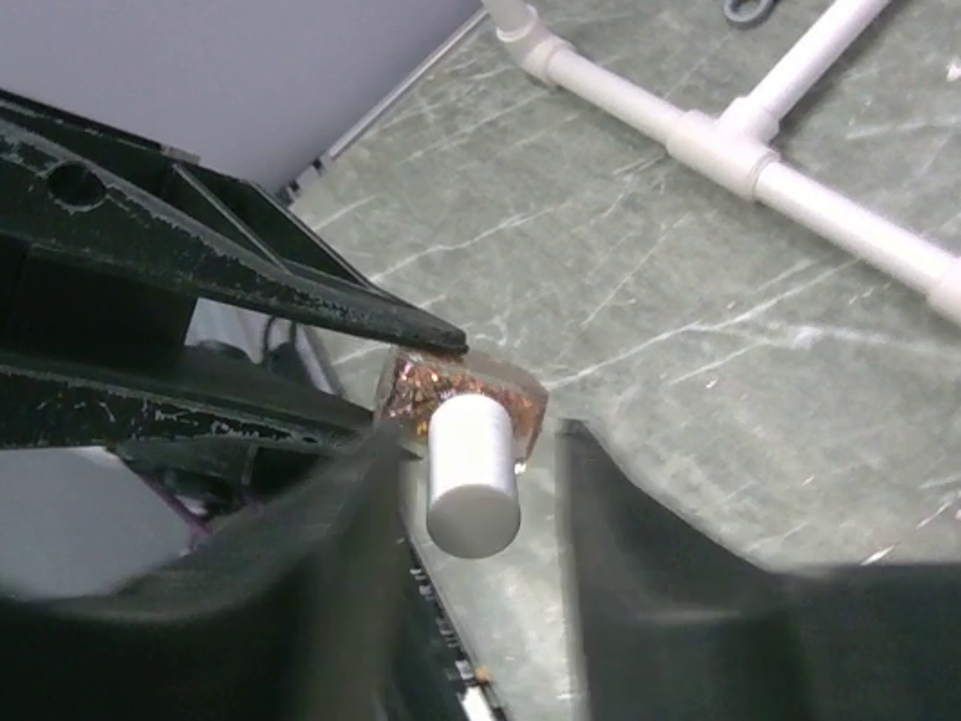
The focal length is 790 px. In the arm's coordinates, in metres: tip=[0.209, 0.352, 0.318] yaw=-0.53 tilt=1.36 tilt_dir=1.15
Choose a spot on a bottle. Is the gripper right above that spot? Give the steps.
Bottle: pixel (466, 402)
Spot straight below the gripper: (480, 429)
Gap right in the picture ≈ -0.002 m
Gap up in the picture ≈ 0.005 m
Picture right, in the arm's axes = (cos(yaw), sin(yaw)) = (cos(-0.53), sin(-0.53)) = (0.863, -0.506)
Picture up, in the arm's axes = (-sin(yaw), cos(yaw)) = (0.506, 0.863)
Move = gap right * picture right + gap up * picture up = -0.002 * (0.863, -0.506) + 0.005 * (0.506, 0.863) = (0.001, 0.005) m
Goal = tip + move = (0.209, 0.352) + (0.001, 0.005) = (0.210, 0.357) m
Length of the move = sqrt(0.001^2 + 0.005^2) = 0.005 m
Lined up (within 0.02 m)? 0.005 < 0.02, so yes
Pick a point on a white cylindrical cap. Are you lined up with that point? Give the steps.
White cylindrical cap: pixel (472, 477)
Spot straight below the gripper: (480, 429)
Gap right in the picture ≈ 0.005 m
Gap up in the picture ≈ -0.013 m
Picture right, in the arm's axes = (cos(yaw), sin(yaw)) = (cos(-0.53), sin(-0.53)) = (0.863, -0.506)
Picture up, in the arm's axes = (-sin(yaw), cos(yaw)) = (0.506, 0.863)
Move = gap right * picture right + gap up * picture up = 0.005 * (0.863, -0.506) + (-0.013) * (0.506, 0.863) = (-0.002, -0.014) m
Goal = tip + move = (0.209, 0.352) + (-0.002, -0.014) = (0.207, 0.338) m
Length of the move = sqrt((-0.002)^2 + (-0.014)^2) = 0.014 m
Lined up (within 0.02 m)? 0.014 < 0.02, so yes
